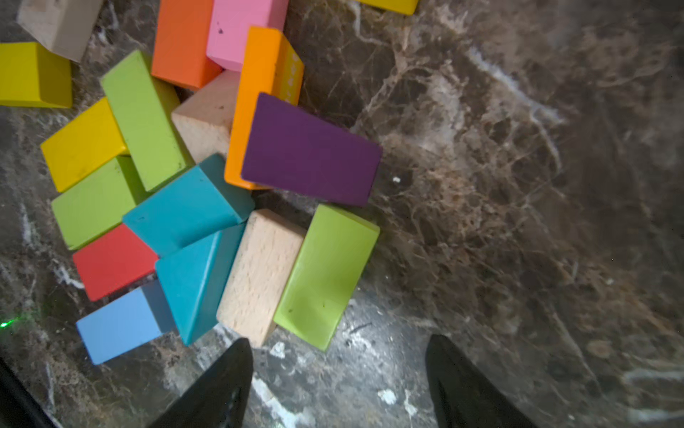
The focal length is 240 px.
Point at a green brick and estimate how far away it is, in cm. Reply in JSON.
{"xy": [325, 275], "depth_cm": 11.2}
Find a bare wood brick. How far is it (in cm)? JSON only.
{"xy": [259, 274], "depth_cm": 12.0}
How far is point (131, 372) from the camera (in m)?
0.164
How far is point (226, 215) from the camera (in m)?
0.113
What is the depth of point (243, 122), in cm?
9.7
